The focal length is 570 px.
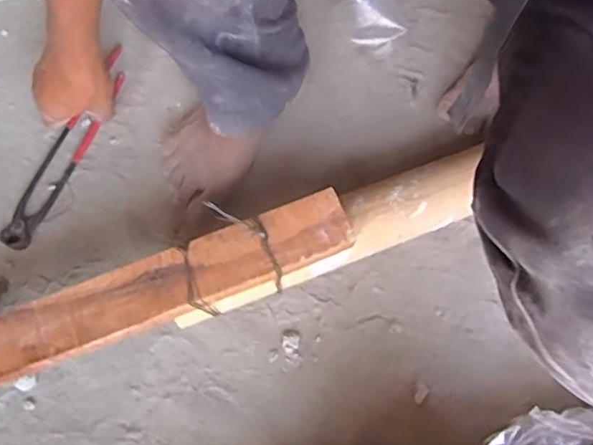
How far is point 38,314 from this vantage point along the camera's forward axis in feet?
1.63

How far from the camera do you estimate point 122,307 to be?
0.49 meters

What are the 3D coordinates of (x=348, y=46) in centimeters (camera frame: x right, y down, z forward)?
(5.9, -21.0, 67.0)

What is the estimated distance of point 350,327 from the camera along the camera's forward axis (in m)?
0.59

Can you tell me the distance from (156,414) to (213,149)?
267 mm

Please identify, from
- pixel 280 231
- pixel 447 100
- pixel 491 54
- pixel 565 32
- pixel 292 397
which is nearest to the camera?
pixel 565 32

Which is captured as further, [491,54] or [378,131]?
[378,131]

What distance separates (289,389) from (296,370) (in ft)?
0.06

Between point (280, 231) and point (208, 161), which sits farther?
point (208, 161)

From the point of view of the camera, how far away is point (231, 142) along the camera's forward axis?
59.9 centimetres

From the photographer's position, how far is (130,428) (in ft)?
1.82

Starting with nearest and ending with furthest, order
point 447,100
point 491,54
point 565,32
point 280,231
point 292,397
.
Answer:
point 565,32 → point 491,54 → point 280,231 → point 292,397 → point 447,100

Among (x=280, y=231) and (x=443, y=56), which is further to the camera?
(x=443, y=56)

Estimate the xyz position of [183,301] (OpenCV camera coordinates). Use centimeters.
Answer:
(-9.9, 6.6, 50.0)

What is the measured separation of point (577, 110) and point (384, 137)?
0.39 m

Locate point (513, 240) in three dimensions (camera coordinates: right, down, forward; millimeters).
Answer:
(97, 7, 274)

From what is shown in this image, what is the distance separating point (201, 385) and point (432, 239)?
0.898 ft

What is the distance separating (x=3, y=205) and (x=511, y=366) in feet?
1.81

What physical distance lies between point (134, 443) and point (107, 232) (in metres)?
0.20

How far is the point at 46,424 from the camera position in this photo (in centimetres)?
55.2

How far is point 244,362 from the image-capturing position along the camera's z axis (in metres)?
0.57

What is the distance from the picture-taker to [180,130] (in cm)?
61.2

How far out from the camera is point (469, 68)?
659 mm
